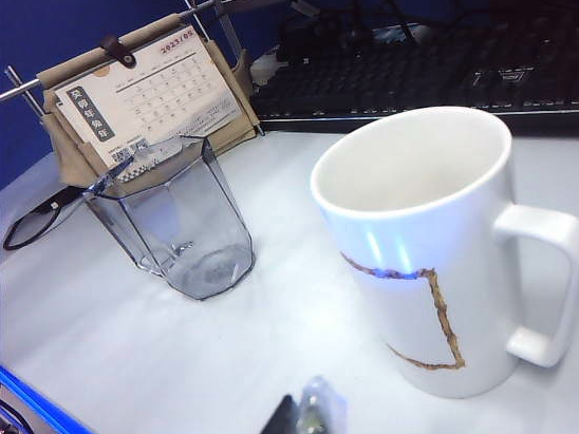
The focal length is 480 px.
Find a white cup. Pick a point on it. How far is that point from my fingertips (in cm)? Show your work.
Where the fingertips would meet: at (298, 400), depth ~ 9.6 cm
White cup: at (422, 247), depth ~ 17.3 cm
Ahead = object depth - fingertip depth = 17.3 - 9.6 = 7.7 cm
Right of the fingertips ~ 3.7 cm
Down from the fingertips ~ -2.5 cm
Total distance = sqrt(ahead**2 + right**2 + down**2) = sqrt(7.7**2 + 3.7**2 + (-2.5)**2) = 8.9 cm
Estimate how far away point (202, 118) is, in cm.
55.4
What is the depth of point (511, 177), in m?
0.178
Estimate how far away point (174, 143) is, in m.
0.353
